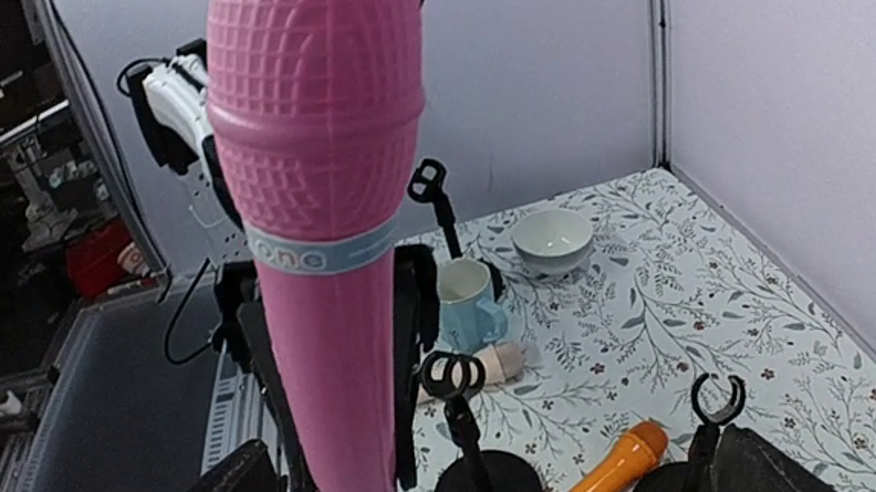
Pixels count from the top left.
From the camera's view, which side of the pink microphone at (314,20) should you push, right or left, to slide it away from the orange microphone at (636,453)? right
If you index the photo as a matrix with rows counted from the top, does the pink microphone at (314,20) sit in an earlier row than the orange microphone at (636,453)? yes
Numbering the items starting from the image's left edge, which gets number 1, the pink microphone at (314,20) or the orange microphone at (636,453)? the pink microphone
